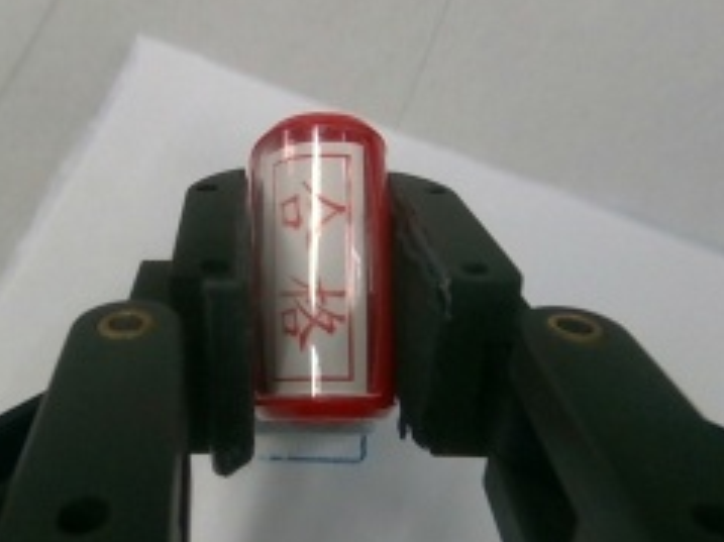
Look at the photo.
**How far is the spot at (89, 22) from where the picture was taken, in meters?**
The spot at (89, 22) lies at roughly 0.158 m from the camera.

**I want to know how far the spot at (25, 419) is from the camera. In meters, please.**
The depth of the spot at (25, 419) is 0.072 m.

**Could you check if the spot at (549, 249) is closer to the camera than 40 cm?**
yes

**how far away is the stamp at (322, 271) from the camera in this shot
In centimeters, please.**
From the viewpoint of this photo, the stamp at (322, 271) is 10.0 cm away.

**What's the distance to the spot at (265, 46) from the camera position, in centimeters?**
The spot at (265, 46) appears at a camera distance of 16.2 cm.

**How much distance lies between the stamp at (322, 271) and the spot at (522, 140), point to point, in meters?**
The spot at (522, 140) lies at a distance from the stamp at (322, 271) of about 0.082 m.

